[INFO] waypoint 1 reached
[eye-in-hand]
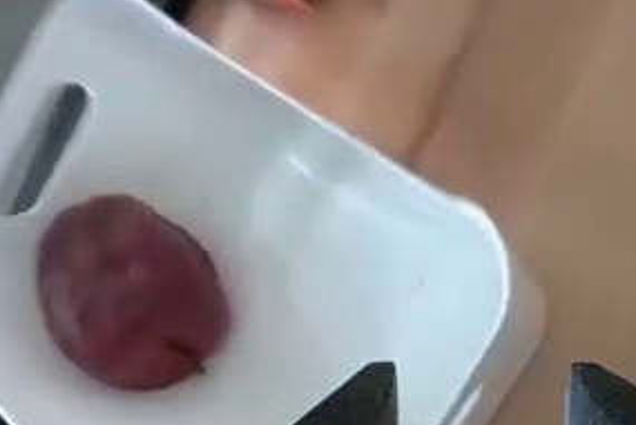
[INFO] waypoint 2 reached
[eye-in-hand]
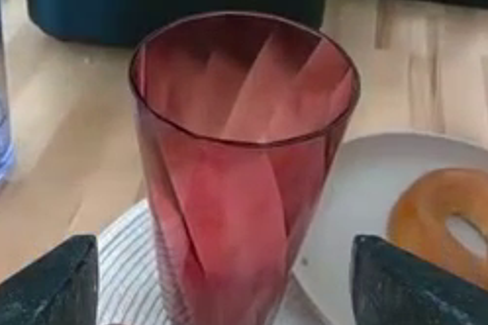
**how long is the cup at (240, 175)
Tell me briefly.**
About 14.5 cm.

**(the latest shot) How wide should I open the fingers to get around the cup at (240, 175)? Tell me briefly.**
The cup at (240, 175): about 7.7 cm.

